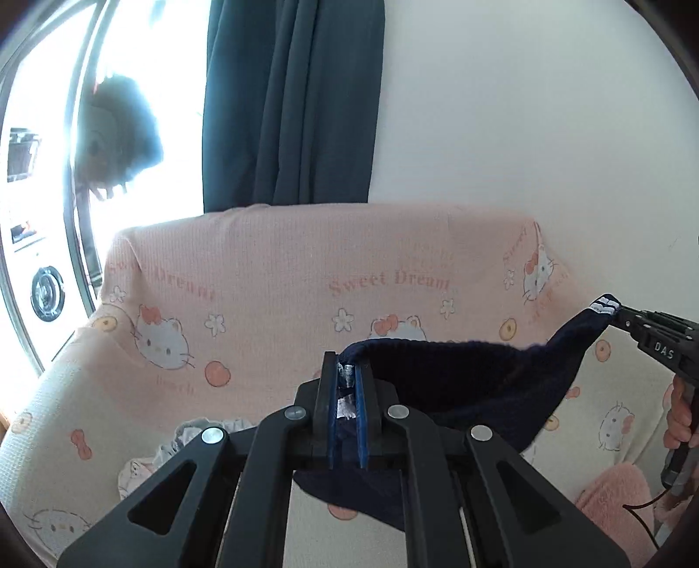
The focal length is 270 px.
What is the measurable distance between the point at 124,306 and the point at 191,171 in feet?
1.39

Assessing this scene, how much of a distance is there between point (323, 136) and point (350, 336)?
1.705 feet

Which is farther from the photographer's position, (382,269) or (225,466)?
(382,269)

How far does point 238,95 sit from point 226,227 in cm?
34.3

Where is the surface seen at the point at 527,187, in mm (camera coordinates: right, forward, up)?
(669, 780, 380)

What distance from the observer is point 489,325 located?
2.583 feet

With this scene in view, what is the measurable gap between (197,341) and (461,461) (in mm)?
686

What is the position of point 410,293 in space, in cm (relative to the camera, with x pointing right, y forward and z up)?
(17.5, 73.0, -0.9)

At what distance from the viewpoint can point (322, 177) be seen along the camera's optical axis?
652mm

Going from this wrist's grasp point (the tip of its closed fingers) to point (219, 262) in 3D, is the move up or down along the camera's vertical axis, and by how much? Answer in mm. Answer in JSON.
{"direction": "up", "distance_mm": 102}

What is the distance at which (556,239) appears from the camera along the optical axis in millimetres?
757

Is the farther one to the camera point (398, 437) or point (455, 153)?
point (455, 153)

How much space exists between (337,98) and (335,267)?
1.464 feet

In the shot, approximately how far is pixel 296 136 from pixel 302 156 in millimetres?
54

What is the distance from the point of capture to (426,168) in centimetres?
70.5

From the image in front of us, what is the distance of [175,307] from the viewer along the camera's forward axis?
1.939ft

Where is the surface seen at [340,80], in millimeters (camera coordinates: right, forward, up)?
(-15, 544, 543)

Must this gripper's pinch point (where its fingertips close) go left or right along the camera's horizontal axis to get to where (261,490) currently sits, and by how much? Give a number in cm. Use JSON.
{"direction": "left", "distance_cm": 2.1}

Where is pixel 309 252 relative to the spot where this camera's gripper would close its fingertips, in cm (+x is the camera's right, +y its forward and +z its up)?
(-9.0, 52.2, 12.8)

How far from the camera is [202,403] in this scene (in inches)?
21.98

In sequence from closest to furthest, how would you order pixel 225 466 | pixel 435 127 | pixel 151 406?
pixel 225 466
pixel 151 406
pixel 435 127

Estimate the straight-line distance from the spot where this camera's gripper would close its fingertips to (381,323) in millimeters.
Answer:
593

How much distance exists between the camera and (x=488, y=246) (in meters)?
0.78

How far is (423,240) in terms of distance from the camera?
72.2 centimetres

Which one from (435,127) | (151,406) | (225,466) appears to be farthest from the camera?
(435,127)

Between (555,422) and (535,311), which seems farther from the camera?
(535,311)

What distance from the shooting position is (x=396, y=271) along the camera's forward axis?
2.342ft
